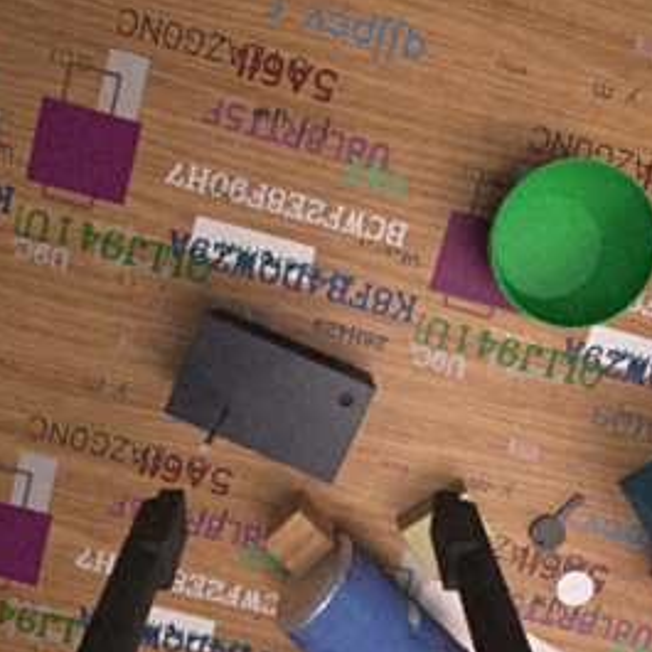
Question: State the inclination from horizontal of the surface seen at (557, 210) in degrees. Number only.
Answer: 0

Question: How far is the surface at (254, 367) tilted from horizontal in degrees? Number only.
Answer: 0

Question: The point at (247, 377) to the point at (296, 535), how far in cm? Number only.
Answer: 11

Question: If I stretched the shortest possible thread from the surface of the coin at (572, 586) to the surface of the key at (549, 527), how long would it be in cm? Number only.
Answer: 2

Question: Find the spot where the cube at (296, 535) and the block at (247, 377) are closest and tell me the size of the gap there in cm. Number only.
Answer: 3

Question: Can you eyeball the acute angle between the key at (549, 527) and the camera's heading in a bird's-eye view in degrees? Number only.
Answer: 41

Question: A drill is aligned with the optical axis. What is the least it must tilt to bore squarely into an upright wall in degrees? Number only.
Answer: 82

